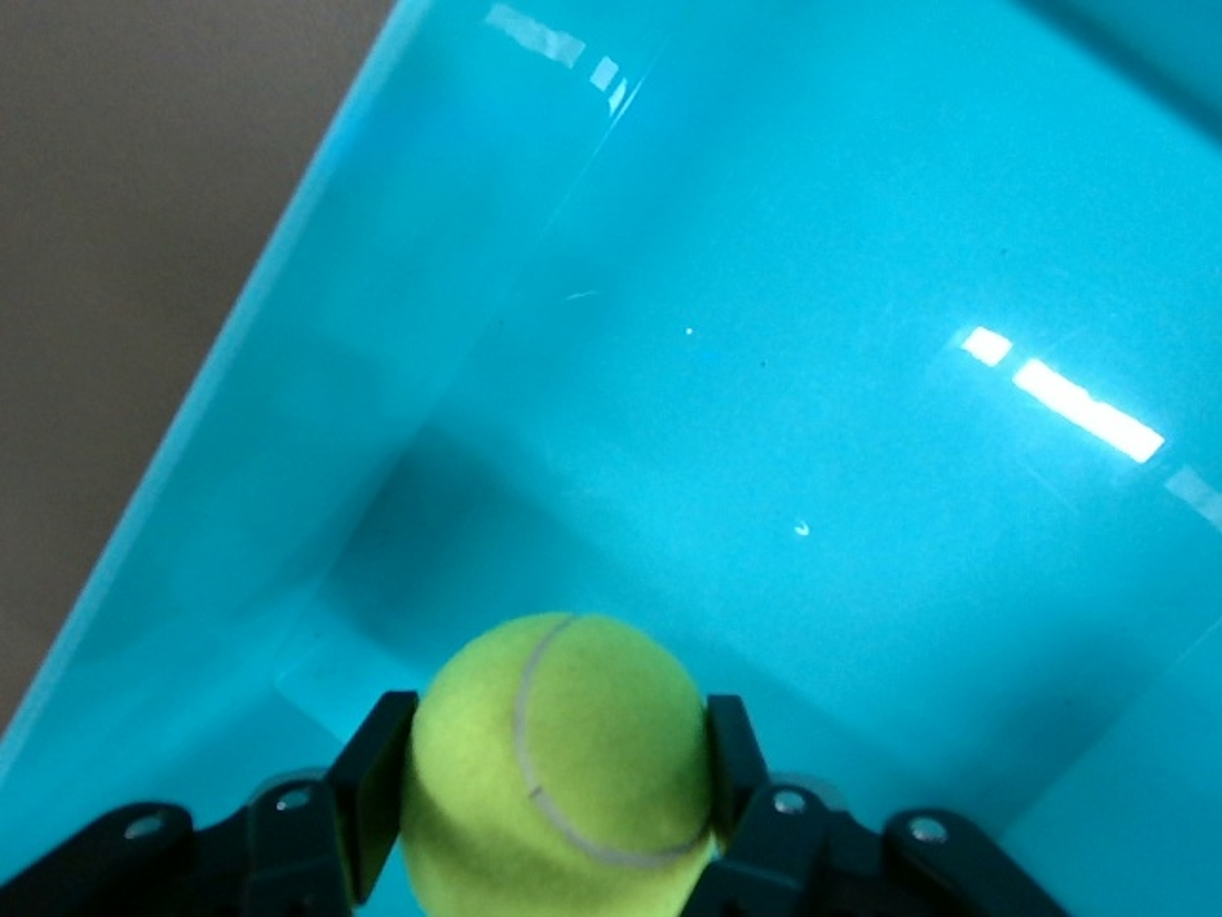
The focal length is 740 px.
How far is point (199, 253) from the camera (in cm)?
22.2
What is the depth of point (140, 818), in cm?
10.7
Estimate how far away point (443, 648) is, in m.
0.238
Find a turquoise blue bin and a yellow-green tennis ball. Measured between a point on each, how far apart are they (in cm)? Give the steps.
Turquoise blue bin: pixel (802, 383), depth ~ 20.8 cm
Yellow-green tennis ball: pixel (562, 755), depth ~ 12.2 cm
Gap in the image plane ~ 9.4 cm
Depth gap = 20.8 - 12.2 = 8.6 cm
Total distance = sqrt(gap in the image plane**2 + depth gap**2) = sqrt(9.4**2 + 8.6**2) = 12.7 cm
